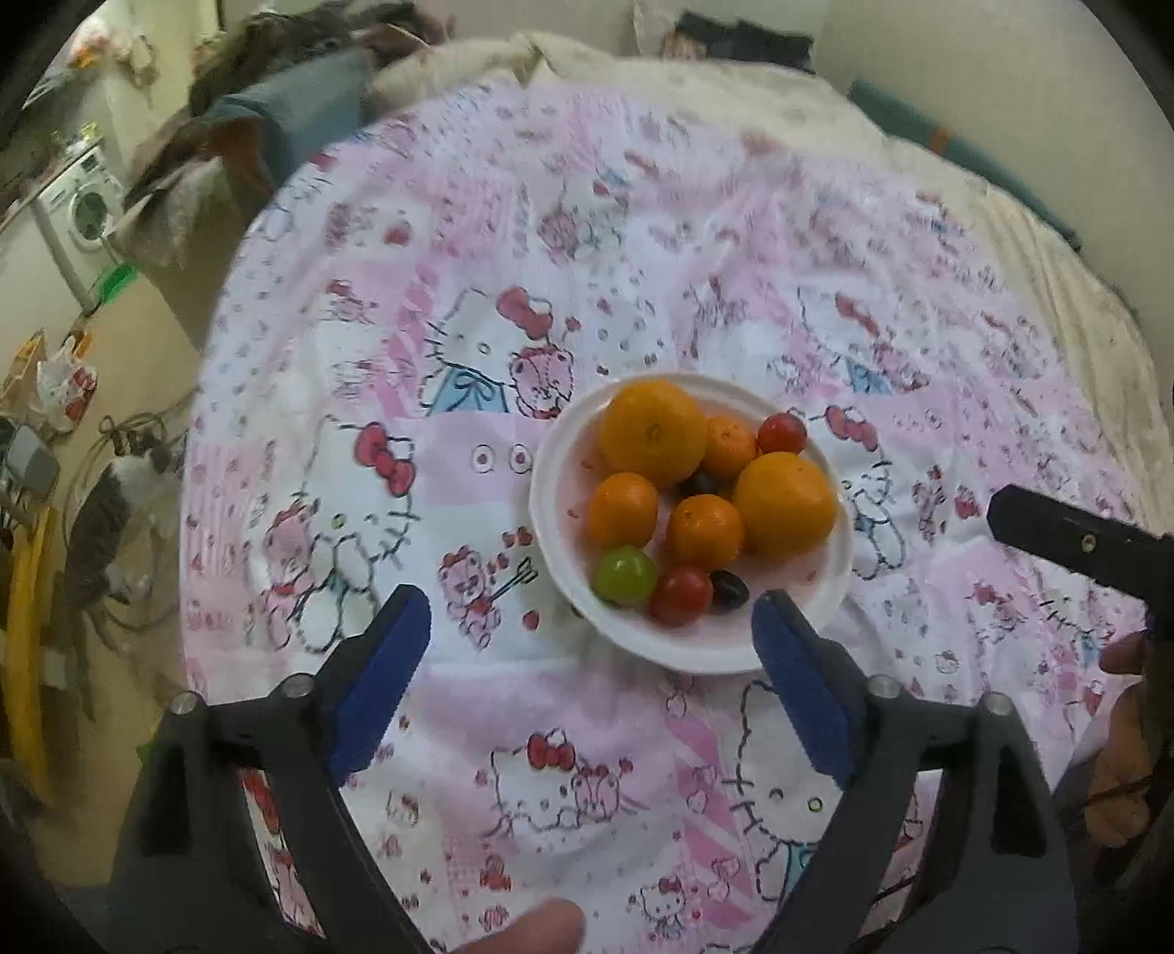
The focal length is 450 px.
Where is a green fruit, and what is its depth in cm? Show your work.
Position in the image: (623, 577)
Edge pixels: (595, 565), (654, 587)
Size in pixels = √((654 − 595)² + (587 − 565)²) = 63 px
Actual size ≈ 3.1 cm
Distance from the camera = focal length × actual size / size in pixels = 450 × 3.1 / 63 = 22.1 cm
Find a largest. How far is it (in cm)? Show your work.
Position in the image: (652, 431)
Edge pixels: (603, 413), (706, 450)
Size in pixels = √((706 − 603)² + (450 − 413)²) = 109 px
Actual size ≈ 6.1 cm
Distance from the camera = focal length × actual size / size in pixels = 450 × 6.1 / 109 = 25.2 cm
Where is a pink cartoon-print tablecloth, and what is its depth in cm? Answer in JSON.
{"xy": [456, 412], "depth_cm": 26.8}
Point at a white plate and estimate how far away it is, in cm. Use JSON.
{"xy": [828, 580], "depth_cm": 23.0}
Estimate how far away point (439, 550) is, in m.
0.23
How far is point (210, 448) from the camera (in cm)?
24.3
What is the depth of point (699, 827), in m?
0.17
